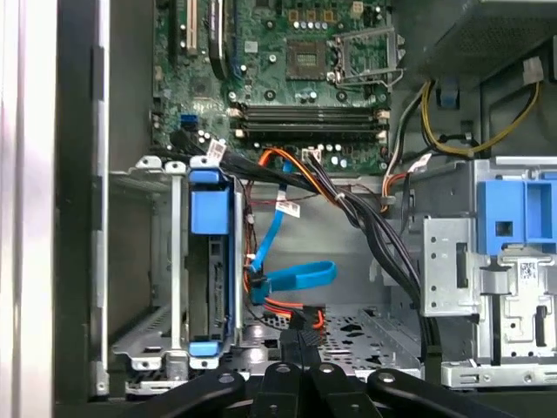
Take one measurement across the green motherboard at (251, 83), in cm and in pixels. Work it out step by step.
Real span: about 24.3 cm
Endpoints: (154, 81), (388, 87)
Span in the image = sqrt((388 - 154)^2 + (87 - 81)^2) = 234 px
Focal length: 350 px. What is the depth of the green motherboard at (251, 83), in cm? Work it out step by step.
Distance = focal length * real span / span in the image = 350 * 24.3 / 234 = 36.3 cm
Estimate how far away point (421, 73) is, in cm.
33.5
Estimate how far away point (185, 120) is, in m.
0.348
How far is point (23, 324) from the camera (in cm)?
36.1
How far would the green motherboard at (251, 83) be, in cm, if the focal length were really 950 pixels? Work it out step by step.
Distance = focal length * real span / span in the image = 950 * 24.3 / 234 = 98.7 cm
